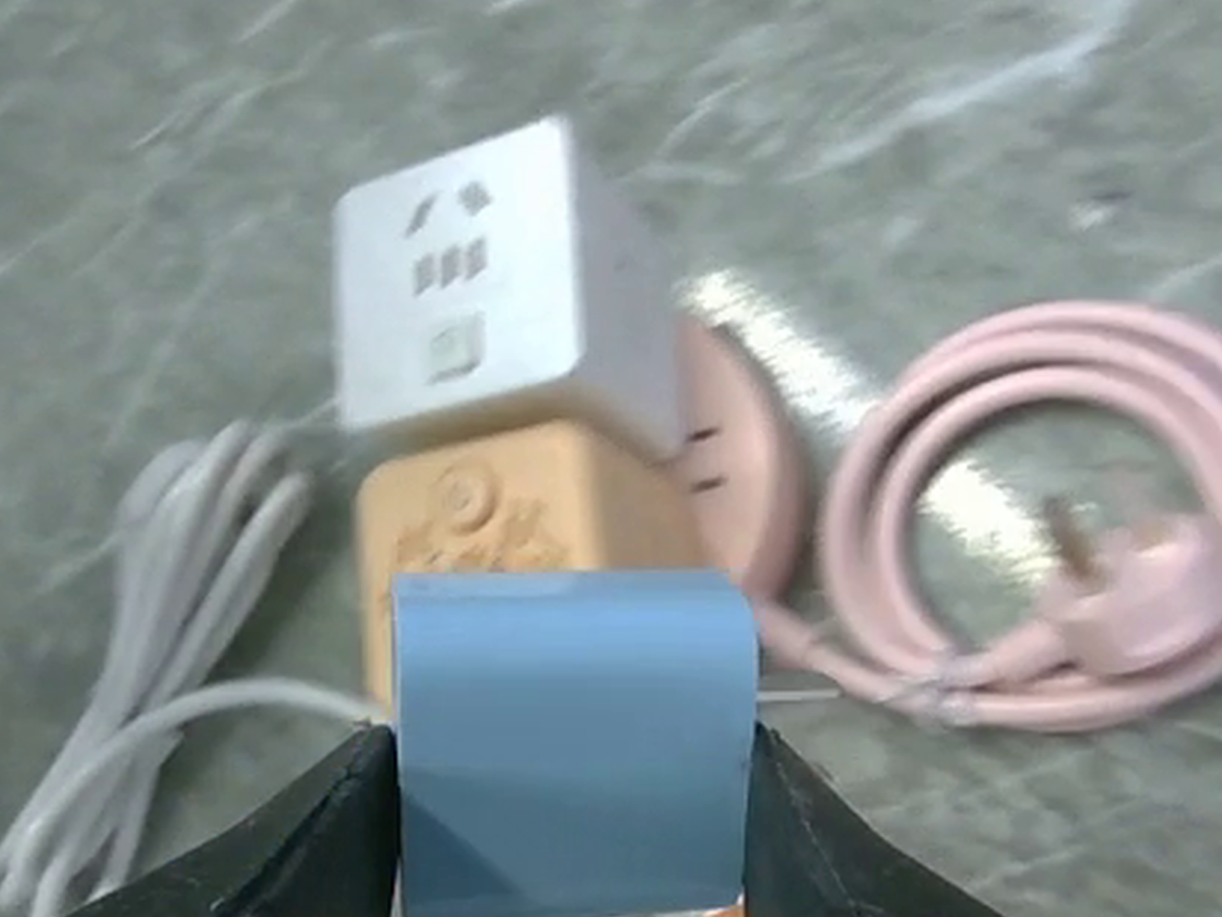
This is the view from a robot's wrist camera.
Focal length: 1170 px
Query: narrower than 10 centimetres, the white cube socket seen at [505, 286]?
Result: Yep
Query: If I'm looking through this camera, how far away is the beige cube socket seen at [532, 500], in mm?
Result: 232 millimetres
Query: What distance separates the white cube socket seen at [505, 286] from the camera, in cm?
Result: 24.1 centimetres
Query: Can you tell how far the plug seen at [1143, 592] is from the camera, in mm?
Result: 234 millimetres
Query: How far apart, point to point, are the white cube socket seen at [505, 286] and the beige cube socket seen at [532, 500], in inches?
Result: 1.8 inches
